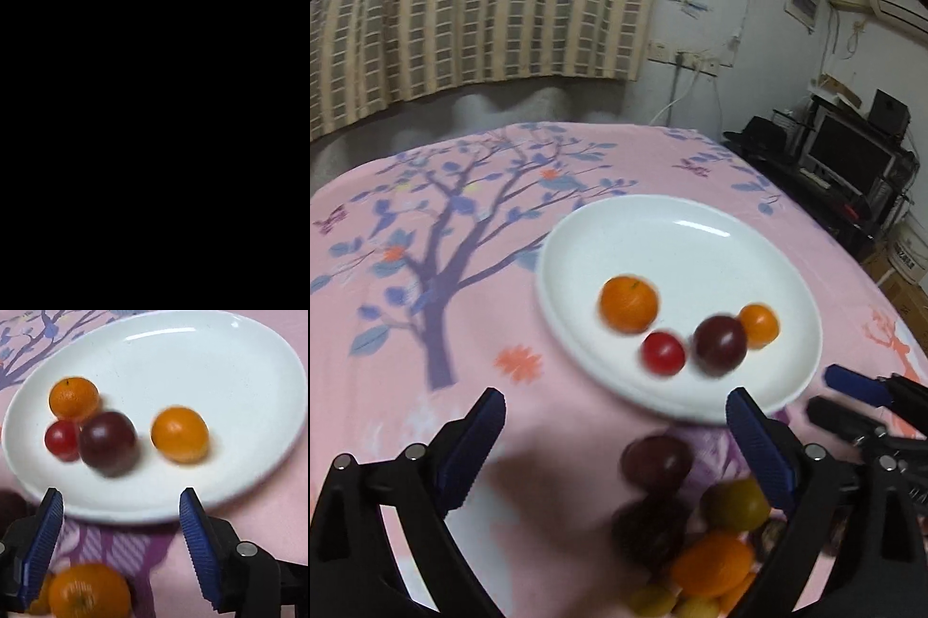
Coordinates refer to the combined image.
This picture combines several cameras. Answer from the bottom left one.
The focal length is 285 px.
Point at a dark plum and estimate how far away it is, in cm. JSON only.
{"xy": [108, 443], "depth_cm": 17.9}
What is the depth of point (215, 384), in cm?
23.7
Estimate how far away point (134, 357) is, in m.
0.30
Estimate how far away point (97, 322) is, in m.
0.42
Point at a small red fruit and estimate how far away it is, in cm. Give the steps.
Pixel: (62, 439)
Edges: (61, 420), (61, 460)
Apparent size = 460 − 420 = 40 px
Physical size ≈ 3.1 cm
Distance = focal length × physical size ÷ apparent size = 285 × 3.1 ÷ 40 = 22.1 cm
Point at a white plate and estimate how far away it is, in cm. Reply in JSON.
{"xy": [236, 367], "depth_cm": 24.0}
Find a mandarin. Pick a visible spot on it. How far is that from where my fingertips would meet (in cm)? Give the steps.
Where the fingertips would meet: pixel (124, 501), depth ≈ 12.9 cm
Mandarin: pixel (73, 398), depth ≈ 23.2 cm
Ahead = object depth − fingertip depth = 23.2 − 12.9 = 10.3 cm
Right of the fingertips ≈ -4.1 cm
Down from the fingertips ≈ -5.7 cm
Distance = √(ahead² + right² + down²) = √(10.3² + (-4.1)² + (-5.7)²) = 12.5 cm
